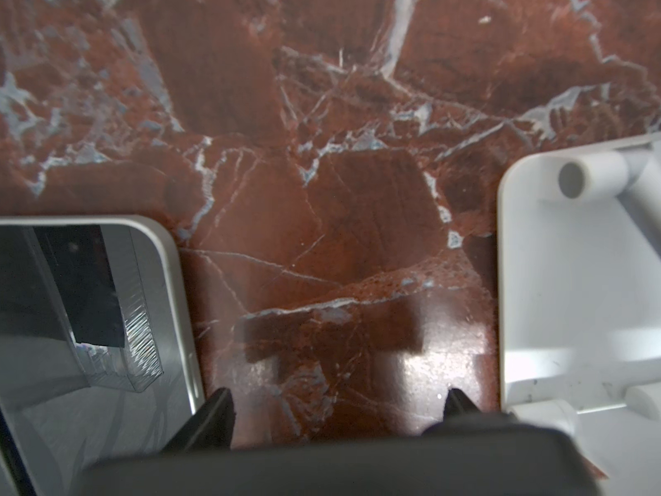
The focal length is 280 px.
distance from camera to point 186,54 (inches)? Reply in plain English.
The camera sees point 186,54 at a depth of 3in.
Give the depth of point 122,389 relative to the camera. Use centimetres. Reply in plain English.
The camera sees point 122,389 at a depth of 10cm.
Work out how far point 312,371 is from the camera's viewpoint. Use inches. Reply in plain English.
The estimated depth of point 312,371 from the camera is 4in.
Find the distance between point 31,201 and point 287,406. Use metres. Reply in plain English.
The vector from point 31,201 to point 287,406 has a length of 0.11m.
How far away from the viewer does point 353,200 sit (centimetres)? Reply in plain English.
From where the picture was taken, point 353,200 is about 9cm away.
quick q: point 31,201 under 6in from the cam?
yes
